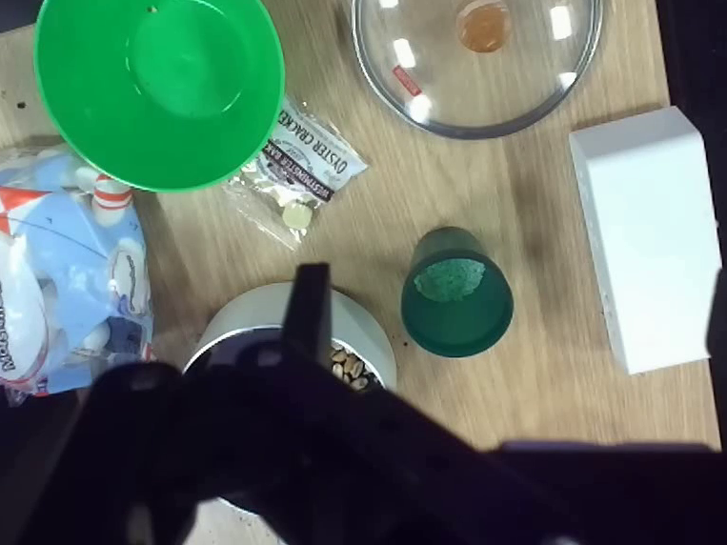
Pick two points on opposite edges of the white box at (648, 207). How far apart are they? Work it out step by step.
Real size ~ 18.8 cm
Edge pixels: (631, 117), (679, 363)
Size in the image = sqrt((679 - 631)**2 + (363 - 117)**2) = 251 px
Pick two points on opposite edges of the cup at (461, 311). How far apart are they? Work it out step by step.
Real size ~ 8.8 cm
Edge pixels: (414, 250), (489, 346)
Size in the image = sqrt((489 - 414)**2 + (346 - 250)**2) = 122 px
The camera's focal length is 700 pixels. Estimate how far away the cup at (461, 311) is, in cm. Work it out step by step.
Depth = focal length * real size / size in the image = 700 * 8.8 / 122 = 50.5 cm
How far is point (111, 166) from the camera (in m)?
0.466
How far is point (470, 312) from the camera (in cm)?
53.8
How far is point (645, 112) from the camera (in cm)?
51.1
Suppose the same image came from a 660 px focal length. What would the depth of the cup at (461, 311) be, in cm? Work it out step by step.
Depth = focal length * real size / size in the image = 660 * 8.8 / 122 = 47.6 cm
